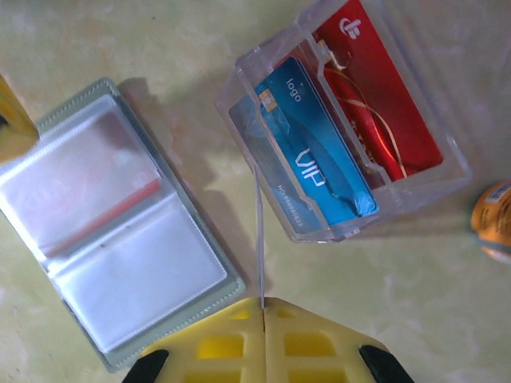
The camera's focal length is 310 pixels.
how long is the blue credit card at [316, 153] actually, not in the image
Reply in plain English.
In the real world, the longest dimension of the blue credit card at [316, 153] is about 9 centimetres.
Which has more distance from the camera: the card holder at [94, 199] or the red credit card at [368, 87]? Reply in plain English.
From the camera's viewpoint, the farther of the red credit card at [368, 87] and the card holder at [94, 199] is the card holder.
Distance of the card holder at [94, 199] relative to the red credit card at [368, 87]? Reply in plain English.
The card holder at [94, 199] lies at a distance from the red credit card at [368, 87] of about 17 centimetres.
